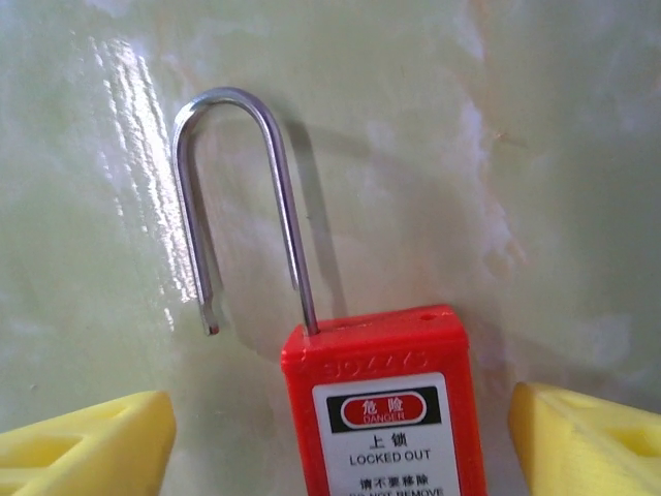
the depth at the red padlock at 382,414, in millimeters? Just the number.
82
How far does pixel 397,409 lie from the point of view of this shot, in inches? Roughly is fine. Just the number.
3
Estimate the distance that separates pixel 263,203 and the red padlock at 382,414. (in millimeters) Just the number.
55
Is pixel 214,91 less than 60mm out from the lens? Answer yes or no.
No.
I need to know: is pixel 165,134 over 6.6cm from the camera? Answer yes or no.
Yes.
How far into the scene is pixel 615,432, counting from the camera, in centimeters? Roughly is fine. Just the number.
7
